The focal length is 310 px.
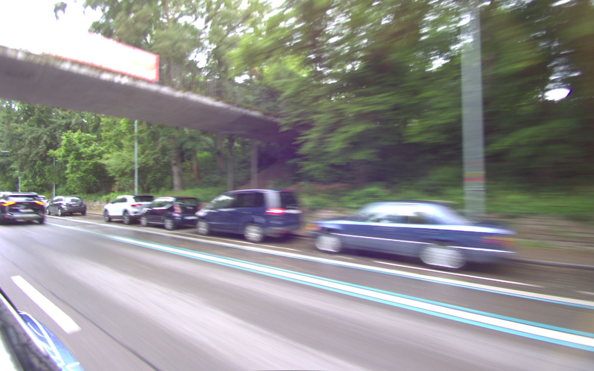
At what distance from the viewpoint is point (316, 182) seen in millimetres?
17098

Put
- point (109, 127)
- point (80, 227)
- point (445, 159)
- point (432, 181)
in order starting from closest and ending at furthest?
1. point (432, 181)
2. point (445, 159)
3. point (80, 227)
4. point (109, 127)

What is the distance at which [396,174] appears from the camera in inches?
564

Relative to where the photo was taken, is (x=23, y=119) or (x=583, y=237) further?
(x=23, y=119)

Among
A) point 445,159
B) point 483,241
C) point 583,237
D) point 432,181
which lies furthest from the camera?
point 445,159

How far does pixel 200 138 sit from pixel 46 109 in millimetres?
25248

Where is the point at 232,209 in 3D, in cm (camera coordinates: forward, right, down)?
(1079, -210, 85)

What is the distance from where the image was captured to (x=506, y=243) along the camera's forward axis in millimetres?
5757

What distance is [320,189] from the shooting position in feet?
52.1

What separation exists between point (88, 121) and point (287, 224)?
37474 millimetres

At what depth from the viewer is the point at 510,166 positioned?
37.8 feet

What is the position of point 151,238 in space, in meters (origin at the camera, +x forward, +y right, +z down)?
(11.45, -5.21, 1.93)

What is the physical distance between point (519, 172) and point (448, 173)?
2.89m

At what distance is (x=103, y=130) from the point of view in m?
34.6

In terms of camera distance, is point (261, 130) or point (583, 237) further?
point (261, 130)

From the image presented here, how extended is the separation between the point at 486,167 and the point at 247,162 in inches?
623

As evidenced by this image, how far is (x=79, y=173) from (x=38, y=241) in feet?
72.1

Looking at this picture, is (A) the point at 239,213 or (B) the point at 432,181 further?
(B) the point at 432,181

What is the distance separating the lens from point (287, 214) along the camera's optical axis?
32.3 feet

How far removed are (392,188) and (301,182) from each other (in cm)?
559

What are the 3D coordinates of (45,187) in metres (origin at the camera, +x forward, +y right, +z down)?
(44.83, -35.82, 0.39)

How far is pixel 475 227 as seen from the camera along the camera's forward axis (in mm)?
6114

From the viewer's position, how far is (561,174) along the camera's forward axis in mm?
10652
